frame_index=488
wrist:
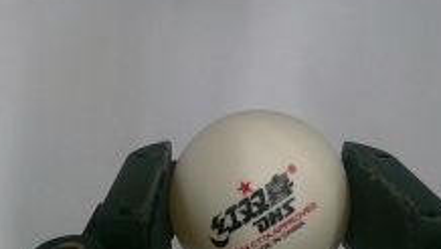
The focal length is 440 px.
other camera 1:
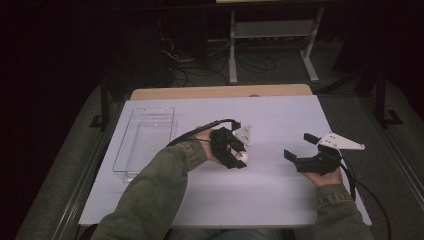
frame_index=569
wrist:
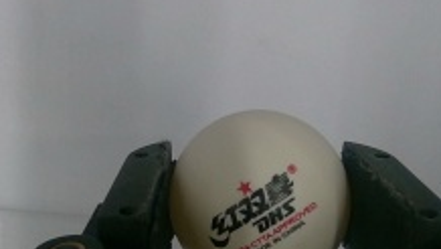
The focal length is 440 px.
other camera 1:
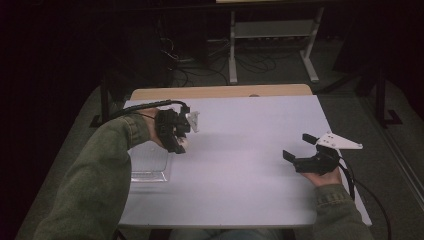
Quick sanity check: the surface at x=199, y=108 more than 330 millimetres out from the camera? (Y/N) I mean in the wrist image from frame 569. N
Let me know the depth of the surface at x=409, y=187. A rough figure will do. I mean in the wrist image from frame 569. About 80 millimetres from the camera.
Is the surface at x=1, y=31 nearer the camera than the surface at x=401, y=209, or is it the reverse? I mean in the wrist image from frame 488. Pretty sure it's the surface at x=401, y=209.
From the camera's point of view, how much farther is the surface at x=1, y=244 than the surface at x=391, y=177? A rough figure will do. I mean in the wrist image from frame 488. Around 132 millimetres, I think.
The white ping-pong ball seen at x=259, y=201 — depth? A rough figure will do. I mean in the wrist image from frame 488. Approximately 81 millimetres.
